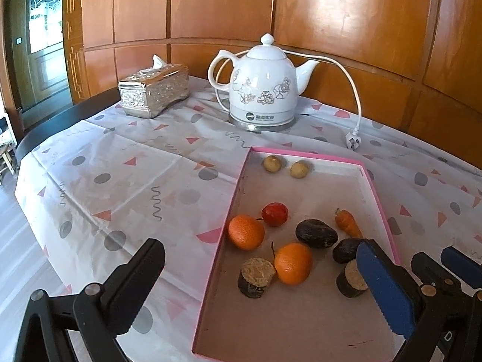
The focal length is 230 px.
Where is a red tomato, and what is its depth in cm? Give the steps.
Pixel: (273, 214)
Opposite edges: (266, 205), (284, 222)
Size in pixels = sqrt((284 - 266)**2 + (222 - 205)**2) = 25 px
Physical size ~ 2.8 cm
Depth = focal length * physical size / size in pixels = 230 * 2.8 / 25 = 25.8 cm
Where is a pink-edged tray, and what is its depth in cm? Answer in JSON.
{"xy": [307, 327], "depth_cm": 17.2}
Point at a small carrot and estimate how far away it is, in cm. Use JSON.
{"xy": [344, 219], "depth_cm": 26.0}
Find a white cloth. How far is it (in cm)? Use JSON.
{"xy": [116, 180], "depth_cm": 31.3}
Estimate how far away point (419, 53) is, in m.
0.382
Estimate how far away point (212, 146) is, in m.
0.409
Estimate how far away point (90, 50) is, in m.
0.825
